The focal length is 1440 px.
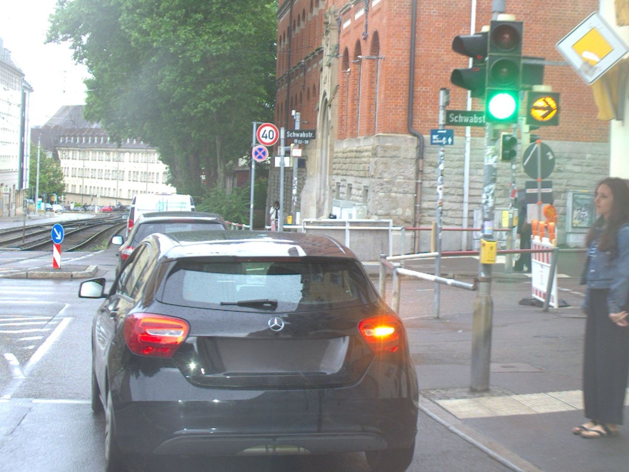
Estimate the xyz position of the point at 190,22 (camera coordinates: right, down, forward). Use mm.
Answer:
(-5151, -8790, 59860)

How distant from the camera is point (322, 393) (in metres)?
7.57

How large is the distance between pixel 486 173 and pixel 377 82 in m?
5.49

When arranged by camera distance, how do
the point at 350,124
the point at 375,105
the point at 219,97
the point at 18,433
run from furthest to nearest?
the point at 219,97 → the point at 350,124 → the point at 375,105 → the point at 18,433

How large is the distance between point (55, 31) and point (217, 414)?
68828 millimetres

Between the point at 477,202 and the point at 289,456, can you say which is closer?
the point at 289,456

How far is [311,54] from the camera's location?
7658 centimetres

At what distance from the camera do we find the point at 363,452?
24.8 feet

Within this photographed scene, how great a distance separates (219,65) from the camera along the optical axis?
62.3 m

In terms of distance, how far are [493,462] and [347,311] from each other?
6.43 feet

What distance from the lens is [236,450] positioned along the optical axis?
24.5 feet

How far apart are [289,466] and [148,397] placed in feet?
2.78

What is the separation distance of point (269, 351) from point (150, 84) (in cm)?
7025

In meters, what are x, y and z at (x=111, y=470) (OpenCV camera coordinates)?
(-1.06, 1.22, 7.56)

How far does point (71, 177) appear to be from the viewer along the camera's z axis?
2987 cm

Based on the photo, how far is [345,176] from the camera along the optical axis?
48.2 meters

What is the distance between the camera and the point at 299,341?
7520 millimetres

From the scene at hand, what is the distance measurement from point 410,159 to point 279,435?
30.6m

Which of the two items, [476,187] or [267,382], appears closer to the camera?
[267,382]

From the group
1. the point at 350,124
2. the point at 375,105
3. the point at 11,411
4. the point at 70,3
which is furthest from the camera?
the point at 70,3

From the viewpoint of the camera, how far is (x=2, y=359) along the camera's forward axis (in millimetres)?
14729

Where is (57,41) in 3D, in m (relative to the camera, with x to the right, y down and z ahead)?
(-13.30, -10.01, 74.65)

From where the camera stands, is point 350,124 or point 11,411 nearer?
point 11,411
